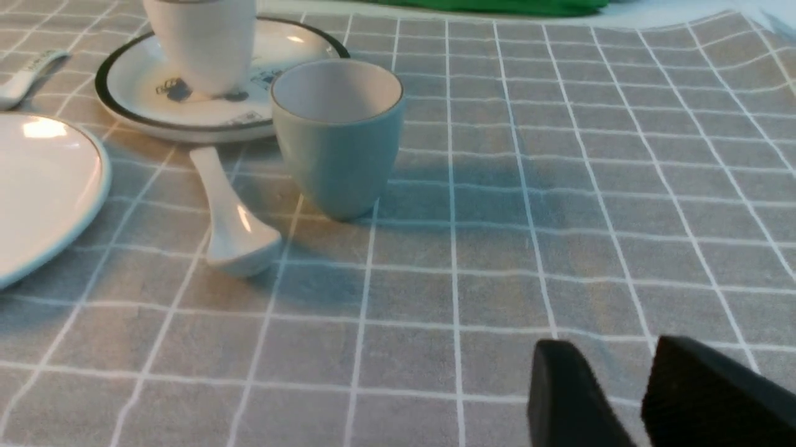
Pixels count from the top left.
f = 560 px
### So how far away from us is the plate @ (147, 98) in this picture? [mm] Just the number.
430

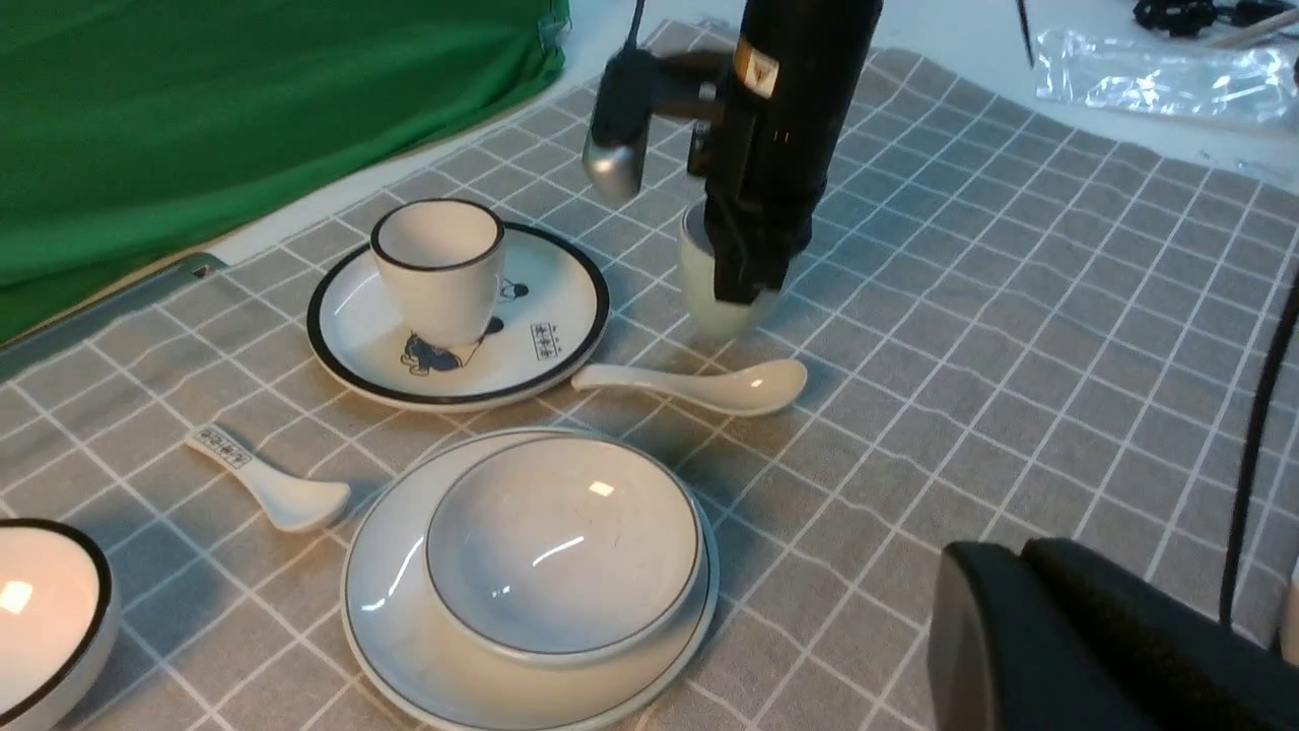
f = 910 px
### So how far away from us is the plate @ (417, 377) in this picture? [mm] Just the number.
564

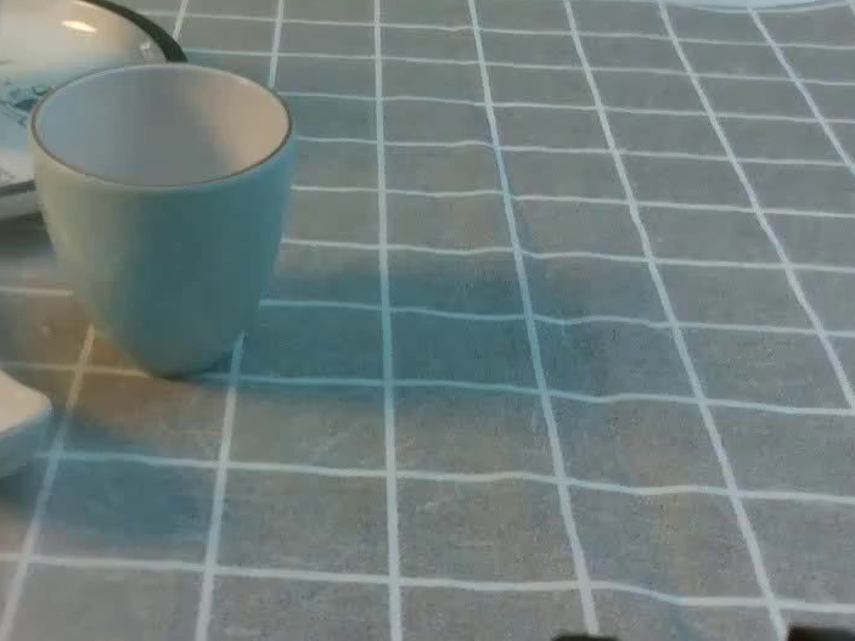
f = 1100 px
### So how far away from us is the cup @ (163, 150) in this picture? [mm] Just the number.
340

